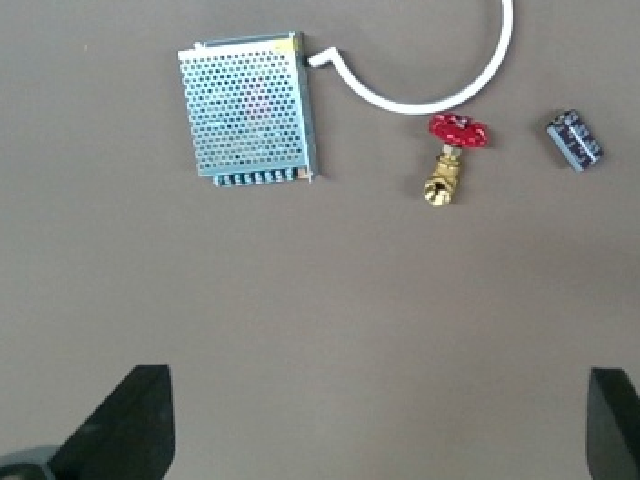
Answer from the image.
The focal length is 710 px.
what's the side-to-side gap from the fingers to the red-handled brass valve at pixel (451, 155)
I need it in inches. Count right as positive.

1.3

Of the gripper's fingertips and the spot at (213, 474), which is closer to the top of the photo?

the gripper's fingertips

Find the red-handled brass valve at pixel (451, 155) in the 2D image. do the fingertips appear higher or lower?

lower

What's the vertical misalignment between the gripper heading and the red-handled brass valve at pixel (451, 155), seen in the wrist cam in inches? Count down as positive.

-0.4

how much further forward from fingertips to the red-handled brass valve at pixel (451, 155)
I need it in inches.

17.6

